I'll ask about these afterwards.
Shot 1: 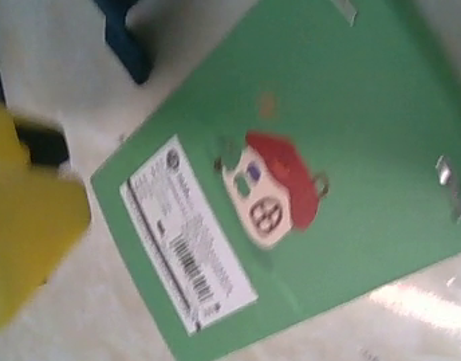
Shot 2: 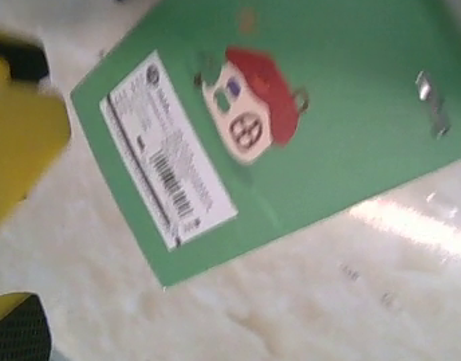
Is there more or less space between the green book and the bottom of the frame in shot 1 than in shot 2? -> less
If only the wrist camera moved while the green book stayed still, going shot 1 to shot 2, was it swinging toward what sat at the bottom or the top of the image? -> the bottom
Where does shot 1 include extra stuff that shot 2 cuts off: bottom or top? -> top
